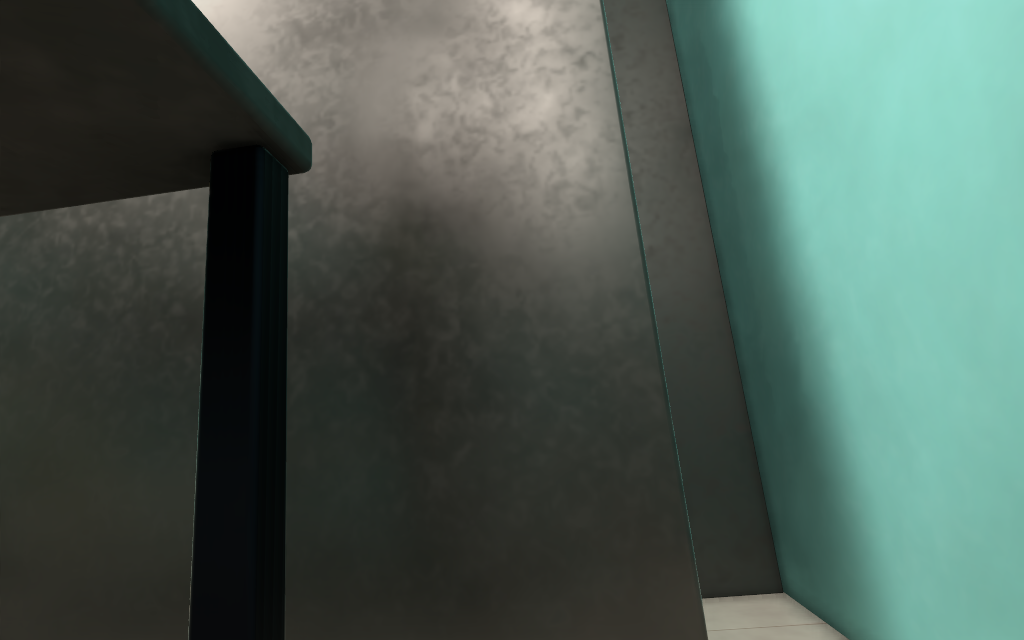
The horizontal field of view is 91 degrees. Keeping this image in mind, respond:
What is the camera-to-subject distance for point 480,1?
3.086ft

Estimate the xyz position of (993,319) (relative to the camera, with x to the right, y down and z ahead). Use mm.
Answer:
(451, 0, 474)

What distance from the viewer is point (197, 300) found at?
865 mm

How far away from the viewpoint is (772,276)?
0.93 metres

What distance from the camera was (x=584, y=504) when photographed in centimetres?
72.9

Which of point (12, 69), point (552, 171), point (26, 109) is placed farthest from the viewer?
point (552, 171)

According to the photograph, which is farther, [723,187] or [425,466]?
[723,187]

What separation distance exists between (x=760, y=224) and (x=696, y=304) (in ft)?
0.93

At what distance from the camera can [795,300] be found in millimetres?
853

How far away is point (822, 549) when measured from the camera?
0.86 m

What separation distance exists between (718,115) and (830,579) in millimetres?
919

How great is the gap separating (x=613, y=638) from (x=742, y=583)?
0.52 metres

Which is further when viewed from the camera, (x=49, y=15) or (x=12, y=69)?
(x=12, y=69)

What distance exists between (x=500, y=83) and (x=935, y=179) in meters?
0.65

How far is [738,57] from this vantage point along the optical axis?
3.170ft

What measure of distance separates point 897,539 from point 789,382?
1.011ft

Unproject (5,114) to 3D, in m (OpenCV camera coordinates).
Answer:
(-0.460, -0.186, 0.459)

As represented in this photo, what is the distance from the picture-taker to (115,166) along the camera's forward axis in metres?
0.55

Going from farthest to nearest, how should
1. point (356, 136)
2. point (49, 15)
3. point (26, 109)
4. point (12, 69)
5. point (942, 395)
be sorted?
point (356, 136) → point (942, 395) → point (26, 109) → point (12, 69) → point (49, 15)

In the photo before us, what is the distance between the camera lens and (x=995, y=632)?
1.687 feet

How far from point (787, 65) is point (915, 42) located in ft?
0.93

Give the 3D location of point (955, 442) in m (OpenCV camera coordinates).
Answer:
(0.471, 0.130, 0.538)
